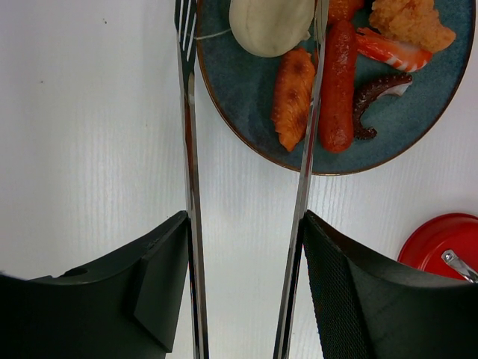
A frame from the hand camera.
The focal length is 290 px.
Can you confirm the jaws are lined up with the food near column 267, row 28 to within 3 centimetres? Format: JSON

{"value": false}

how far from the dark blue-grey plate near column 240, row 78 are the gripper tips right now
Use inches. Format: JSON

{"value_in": 4.9}

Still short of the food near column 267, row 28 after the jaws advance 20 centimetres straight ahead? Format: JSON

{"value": false}

